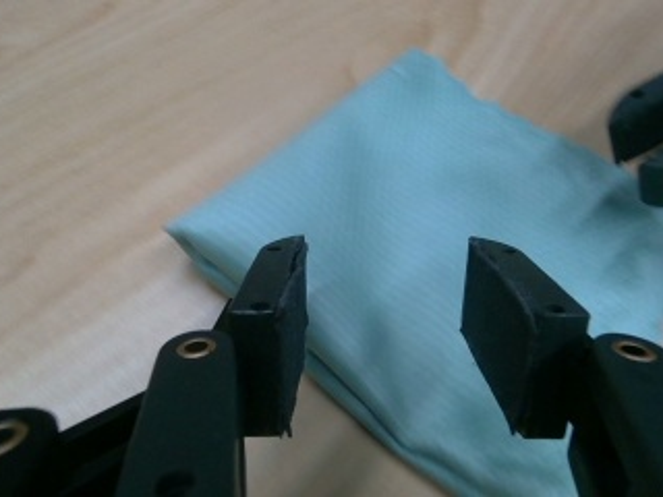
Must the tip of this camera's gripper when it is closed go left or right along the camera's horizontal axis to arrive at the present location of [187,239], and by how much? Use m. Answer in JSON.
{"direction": "left", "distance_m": 0.053}

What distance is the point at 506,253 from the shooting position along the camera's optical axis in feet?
0.291

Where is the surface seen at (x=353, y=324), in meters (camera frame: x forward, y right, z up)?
(0.117, 0.006, -0.020)

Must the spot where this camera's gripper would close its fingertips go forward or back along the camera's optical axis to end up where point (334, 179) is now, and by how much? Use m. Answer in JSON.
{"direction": "forward", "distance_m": 0.031}

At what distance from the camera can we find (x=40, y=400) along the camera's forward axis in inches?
4.40

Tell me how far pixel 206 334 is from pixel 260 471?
5.3cm

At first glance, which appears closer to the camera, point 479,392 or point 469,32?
point 479,392

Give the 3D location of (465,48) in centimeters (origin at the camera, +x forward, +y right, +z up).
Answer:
(19.6, 5.9, 8.8)

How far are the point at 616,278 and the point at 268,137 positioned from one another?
12.5cm

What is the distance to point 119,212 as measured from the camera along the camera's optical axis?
142 millimetres

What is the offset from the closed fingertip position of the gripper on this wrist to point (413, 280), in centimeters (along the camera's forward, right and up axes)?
(2.1, 1.2, -0.2)

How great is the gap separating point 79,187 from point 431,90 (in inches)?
5.19

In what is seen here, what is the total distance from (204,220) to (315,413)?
0.198ft

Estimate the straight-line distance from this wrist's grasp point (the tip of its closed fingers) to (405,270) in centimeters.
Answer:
2.4

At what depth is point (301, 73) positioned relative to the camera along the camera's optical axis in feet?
0.593

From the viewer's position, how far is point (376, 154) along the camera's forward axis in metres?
0.155

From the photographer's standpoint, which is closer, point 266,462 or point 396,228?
point 266,462

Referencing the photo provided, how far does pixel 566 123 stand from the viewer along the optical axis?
0.577 ft

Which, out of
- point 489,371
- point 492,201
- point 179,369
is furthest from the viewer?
point 492,201

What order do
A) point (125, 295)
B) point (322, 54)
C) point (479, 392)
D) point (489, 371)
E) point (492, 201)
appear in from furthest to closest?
1. point (322, 54)
2. point (492, 201)
3. point (125, 295)
4. point (479, 392)
5. point (489, 371)

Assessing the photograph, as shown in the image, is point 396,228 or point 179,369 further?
point 396,228

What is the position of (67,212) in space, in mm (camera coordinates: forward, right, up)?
(141, -82, 11)

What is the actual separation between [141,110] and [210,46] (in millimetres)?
44

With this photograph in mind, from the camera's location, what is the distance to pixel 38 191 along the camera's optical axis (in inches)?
5.67

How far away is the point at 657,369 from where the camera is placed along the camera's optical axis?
6.0cm

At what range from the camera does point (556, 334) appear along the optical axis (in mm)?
68

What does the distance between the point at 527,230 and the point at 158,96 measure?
141 mm
